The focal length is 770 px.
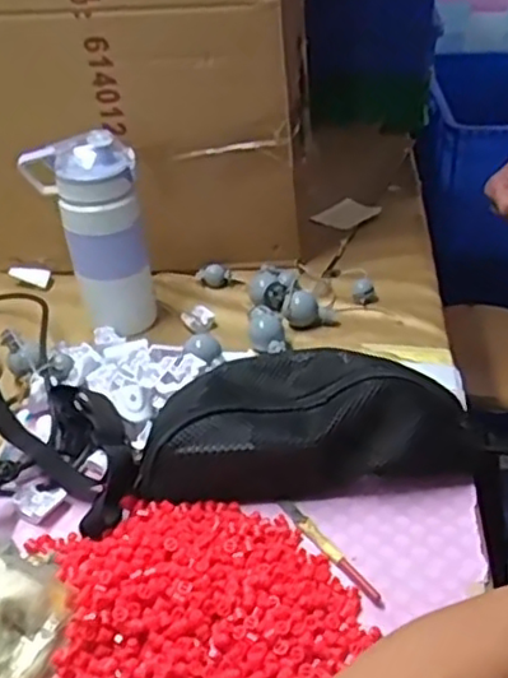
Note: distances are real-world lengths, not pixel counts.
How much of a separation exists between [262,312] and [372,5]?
0.694m

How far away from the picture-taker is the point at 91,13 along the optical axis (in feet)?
2.687

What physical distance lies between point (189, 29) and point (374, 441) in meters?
0.464

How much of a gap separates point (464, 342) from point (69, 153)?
0.999 metres

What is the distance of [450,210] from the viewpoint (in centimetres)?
162.6

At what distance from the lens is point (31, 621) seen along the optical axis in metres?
0.484

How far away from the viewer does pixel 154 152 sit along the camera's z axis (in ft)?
2.921

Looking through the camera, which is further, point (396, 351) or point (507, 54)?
point (507, 54)

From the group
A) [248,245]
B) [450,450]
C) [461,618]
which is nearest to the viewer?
[461,618]

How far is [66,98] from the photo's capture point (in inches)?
34.22

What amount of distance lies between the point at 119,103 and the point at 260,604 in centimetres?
57.3

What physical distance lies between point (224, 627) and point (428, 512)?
7.58 inches

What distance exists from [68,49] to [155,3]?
10.1 centimetres

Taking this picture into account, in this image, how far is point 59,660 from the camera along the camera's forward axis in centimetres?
47.2

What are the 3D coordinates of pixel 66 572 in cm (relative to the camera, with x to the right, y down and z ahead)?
(-12.7, 15.9, 52.0)

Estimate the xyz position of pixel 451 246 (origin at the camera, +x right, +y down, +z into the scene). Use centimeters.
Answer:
(42.8, -19.5, 167.8)

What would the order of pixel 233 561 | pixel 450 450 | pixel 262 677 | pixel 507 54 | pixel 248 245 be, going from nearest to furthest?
1. pixel 262 677
2. pixel 233 561
3. pixel 450 450
4. pixel 248 245
5. pixel 507 54

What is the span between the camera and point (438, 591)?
521 mm

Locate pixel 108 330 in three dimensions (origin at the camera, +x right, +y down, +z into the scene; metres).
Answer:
(-0.146, -0.006, 0.802)

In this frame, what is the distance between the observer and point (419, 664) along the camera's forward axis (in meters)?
0.304

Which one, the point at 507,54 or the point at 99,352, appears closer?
the point at 99,352

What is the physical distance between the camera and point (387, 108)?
1.387 meters

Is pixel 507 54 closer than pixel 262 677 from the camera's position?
No
